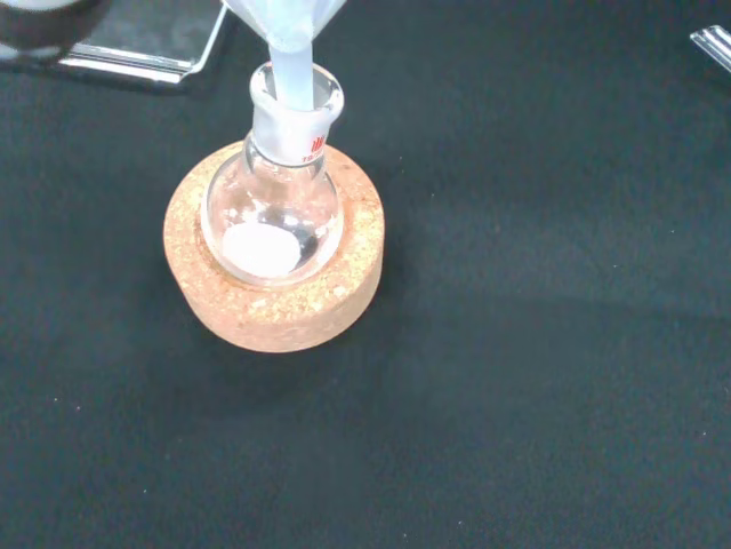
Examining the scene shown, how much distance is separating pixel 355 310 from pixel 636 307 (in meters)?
0.11

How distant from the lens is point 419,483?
240 mm

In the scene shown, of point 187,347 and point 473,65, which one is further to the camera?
point 473,65

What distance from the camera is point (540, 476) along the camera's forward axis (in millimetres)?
242

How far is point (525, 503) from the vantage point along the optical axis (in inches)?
9.38

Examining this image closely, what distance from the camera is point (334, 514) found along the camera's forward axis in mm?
235

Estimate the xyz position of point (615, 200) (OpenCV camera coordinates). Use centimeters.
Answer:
(10.3, -3.1, 29.4)

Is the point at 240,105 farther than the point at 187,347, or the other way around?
the point at 240,105

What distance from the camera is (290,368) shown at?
0.846 feet

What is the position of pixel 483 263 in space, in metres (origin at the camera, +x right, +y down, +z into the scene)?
(0.046, -0.005, 0.280)

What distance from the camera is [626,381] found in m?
0.26

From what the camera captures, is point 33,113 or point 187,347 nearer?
point 187,347

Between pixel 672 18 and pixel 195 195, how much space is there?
24.7 centimetres

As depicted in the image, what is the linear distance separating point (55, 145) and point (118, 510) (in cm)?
15.8

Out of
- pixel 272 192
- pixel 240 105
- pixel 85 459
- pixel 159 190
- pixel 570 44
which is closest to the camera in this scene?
pixel 272 192

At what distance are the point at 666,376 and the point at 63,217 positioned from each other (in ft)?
0.80

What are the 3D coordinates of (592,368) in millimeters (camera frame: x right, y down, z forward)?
(83, 35, 260)

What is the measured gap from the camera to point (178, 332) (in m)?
0.26

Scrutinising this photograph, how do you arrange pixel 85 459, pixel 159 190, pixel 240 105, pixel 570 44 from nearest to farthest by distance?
pixel 85 459
pixel 159 190
pixel 240 105
pixel 570 44

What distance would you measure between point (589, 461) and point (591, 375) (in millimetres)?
32

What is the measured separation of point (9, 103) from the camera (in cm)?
31.1

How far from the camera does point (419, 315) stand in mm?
269

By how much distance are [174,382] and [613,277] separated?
0.17 meters
